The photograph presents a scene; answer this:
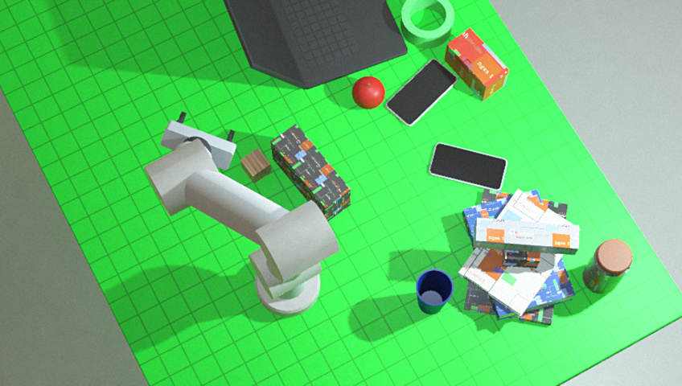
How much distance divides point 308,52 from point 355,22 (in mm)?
121

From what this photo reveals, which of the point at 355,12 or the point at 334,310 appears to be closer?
the point at 334,310

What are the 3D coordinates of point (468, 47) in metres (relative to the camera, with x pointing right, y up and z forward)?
(0.256, 0.293, 2.582)

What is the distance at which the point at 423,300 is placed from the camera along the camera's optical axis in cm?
236.7

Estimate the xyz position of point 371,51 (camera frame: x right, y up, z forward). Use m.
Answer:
(0.064, 0.292, 2.647)

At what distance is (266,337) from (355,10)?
0.714 m

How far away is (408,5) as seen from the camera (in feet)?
8.673

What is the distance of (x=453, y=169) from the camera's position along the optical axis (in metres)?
2.562

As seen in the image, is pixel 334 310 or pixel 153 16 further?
pixel 153 16

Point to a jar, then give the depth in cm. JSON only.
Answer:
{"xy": [607, 266], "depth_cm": 234.7}

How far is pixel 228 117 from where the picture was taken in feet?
8.559

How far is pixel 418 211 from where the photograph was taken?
2.540 metres

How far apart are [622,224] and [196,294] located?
0.846 m

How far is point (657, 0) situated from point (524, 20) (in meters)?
0.370

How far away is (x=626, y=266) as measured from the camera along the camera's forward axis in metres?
2.347

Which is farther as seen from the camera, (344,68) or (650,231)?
(650,231)

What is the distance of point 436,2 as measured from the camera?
265.8 centimetres

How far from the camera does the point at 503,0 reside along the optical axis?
3504mm
